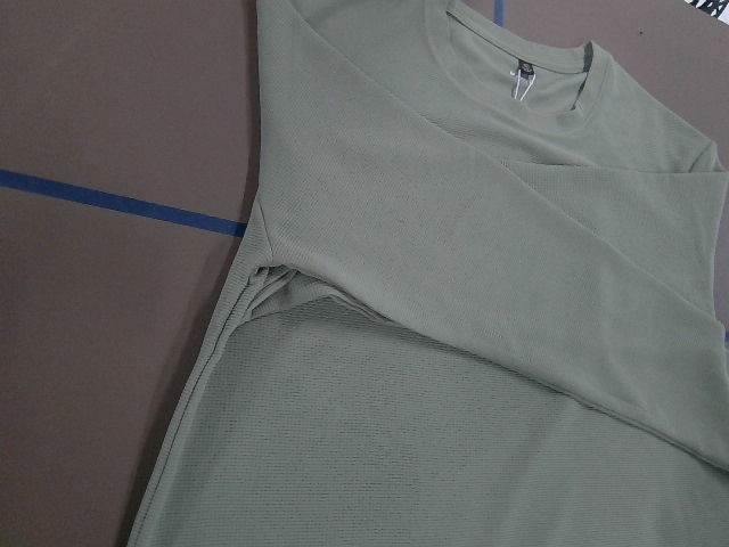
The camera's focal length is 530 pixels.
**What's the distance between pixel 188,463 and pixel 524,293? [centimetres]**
About 27.7 cm.

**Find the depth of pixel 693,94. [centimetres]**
About 58.9 cm.

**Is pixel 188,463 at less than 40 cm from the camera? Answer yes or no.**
Yes.

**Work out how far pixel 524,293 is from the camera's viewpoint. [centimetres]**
About 42.7 cm.

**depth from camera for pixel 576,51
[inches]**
About 20.6 in.

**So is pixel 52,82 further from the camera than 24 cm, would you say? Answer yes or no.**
Yes.

